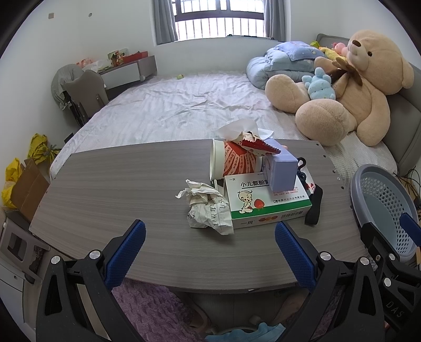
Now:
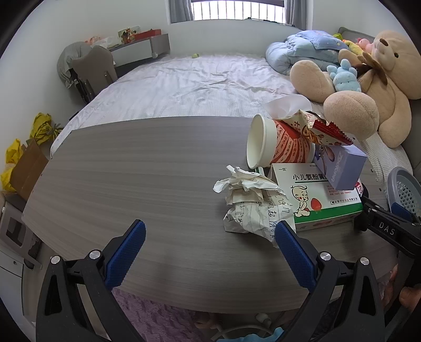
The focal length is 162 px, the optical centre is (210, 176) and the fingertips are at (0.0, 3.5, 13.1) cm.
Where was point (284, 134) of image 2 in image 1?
[231, 152]
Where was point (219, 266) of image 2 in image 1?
[185, 252]
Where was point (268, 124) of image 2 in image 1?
[217, 145]
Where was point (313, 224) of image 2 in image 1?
[258, 219]
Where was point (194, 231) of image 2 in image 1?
[168, 228]
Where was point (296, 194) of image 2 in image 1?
[241, 197]
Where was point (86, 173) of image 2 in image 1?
[87, 190]
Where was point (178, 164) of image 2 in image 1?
[159, 181]
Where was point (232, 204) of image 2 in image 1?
[190, 206]
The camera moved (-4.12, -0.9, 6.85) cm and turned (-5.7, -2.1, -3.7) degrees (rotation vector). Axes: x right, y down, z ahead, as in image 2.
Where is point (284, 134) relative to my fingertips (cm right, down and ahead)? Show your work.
Same point in image 1: (231, 152)
Lens distortion: too large to triangulate
Estimated depth ≈ 16.8 cm
Right of the camera ≈ 8.5 cm
Down from the camera ≈ -4.8 cm
Offset = (right, down, depth) − fingertips = (8.5, -4.8, 16.8) − (0.0, 3.5, 13.1) = (8.5, -8.3, 3.7) cm
Between the fingers? no
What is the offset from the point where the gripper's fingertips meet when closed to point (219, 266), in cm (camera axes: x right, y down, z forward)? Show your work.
Same point in image 1: (185, 252)
Lens distortion: noticeable, but triangulation still works here
With the camera's turn undone = (185, 252) rotated by (5.7, 2.1, 3.7) degrees = (188, 231)
Disparity in y = 231 − 266 = -35 px
Pixels from centre = 231 − 176 = 55 px
Depth = (focal length × move down − pixels from centre × move ahead) ÷ disparity = (162 × (-0.9) − 55 × 6.85) ÷ (-35) = (-145.8 − 376.75) ÷ (-35) = -522.55 ÷ (-35) = 14.9 cm
Right of the camera ≈ 0.9 cm
Down from the camera ≈ 9.4 cm
Offset = (right, down, depth) − fingertips = (0.9, 9.4, 14.9) − (0.0, 3.5, 13.1) = (0.9, 5.9, 1.8) cm
Between the fingers? no
